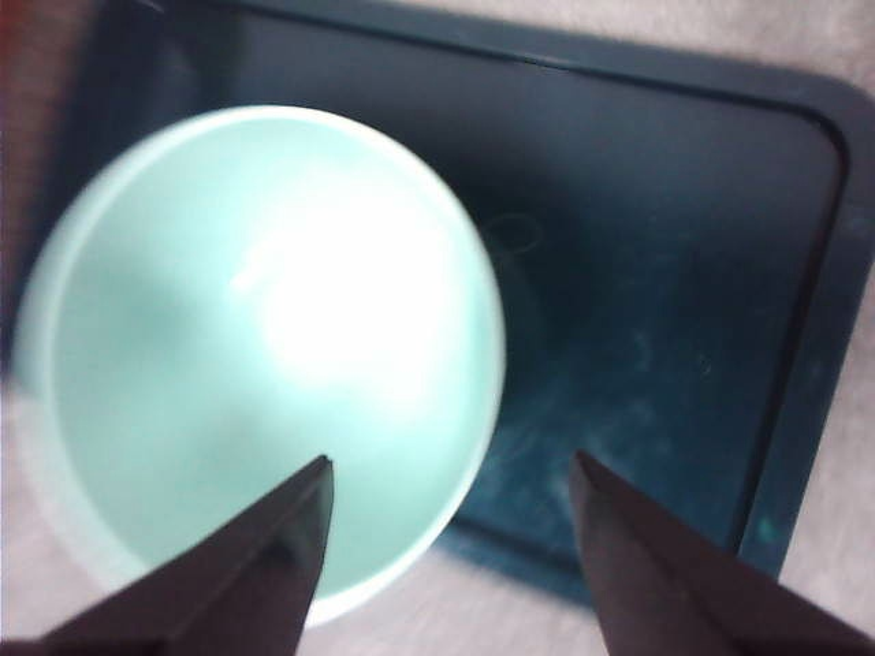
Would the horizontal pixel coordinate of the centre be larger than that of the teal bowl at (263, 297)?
yes

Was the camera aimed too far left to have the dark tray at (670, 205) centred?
yes

